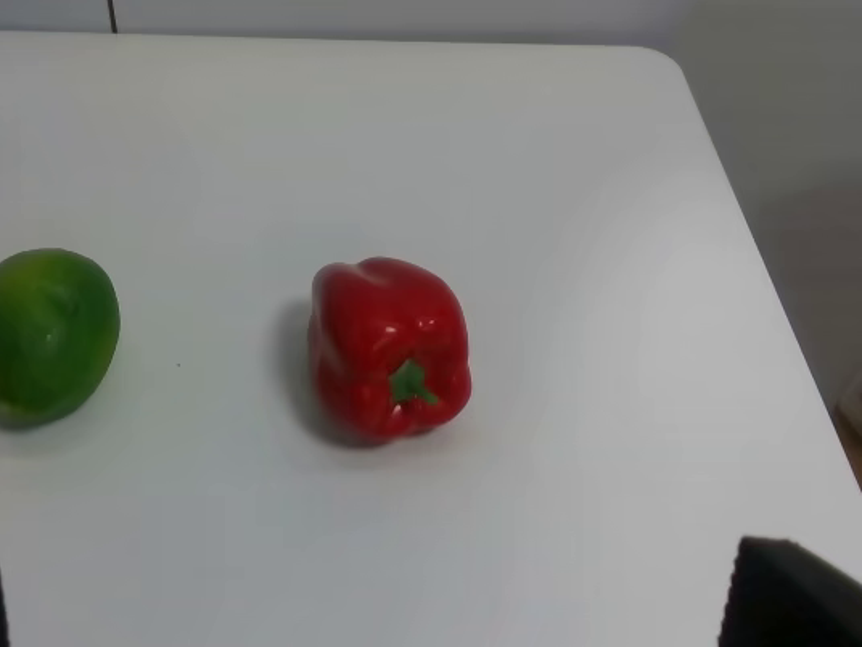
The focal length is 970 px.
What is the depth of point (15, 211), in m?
0.53
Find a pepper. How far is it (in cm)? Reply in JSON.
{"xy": [388, 338], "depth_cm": 42.2}
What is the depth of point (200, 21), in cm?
64.5
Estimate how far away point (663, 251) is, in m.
0.55
